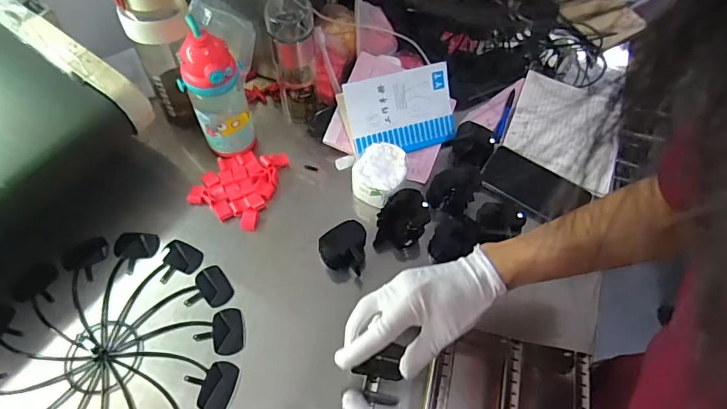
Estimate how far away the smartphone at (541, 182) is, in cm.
68.6
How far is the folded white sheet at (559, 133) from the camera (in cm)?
75.4
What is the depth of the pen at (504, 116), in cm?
76.5
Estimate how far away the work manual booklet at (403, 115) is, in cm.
71.2
